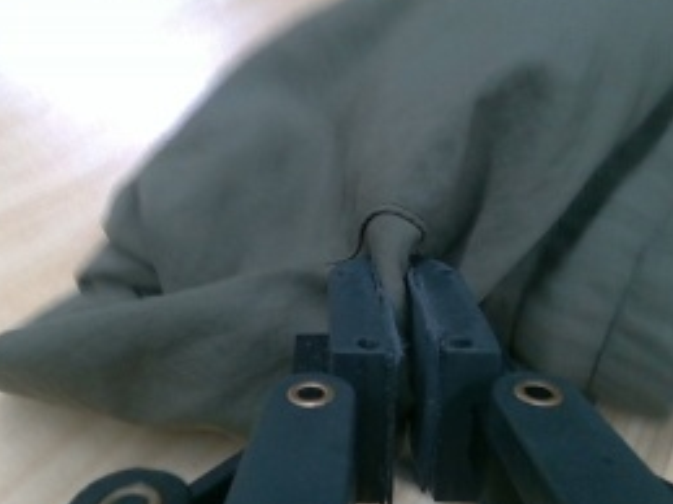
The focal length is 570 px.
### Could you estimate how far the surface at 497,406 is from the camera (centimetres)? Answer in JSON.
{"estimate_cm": 6.9}

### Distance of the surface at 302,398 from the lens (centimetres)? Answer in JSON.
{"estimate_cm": 7.1}

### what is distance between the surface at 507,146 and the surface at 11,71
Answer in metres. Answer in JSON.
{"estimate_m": 0.222}

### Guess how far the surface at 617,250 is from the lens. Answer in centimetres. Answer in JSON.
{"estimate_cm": 15.0}

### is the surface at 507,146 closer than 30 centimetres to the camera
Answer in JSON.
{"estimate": true}

